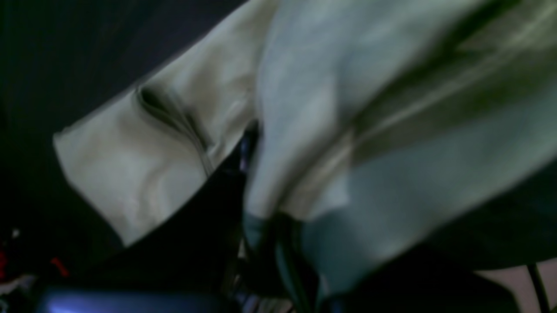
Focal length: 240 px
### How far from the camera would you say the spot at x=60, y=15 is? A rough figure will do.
Looks like 215 mm.

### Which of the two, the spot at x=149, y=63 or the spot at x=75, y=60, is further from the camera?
The more distant is the spot at x=75, y=60.

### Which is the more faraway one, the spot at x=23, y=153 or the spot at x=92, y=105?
That's the spot at x=23, y=153.

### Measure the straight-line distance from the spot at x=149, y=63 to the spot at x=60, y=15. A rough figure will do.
approx 110 mm

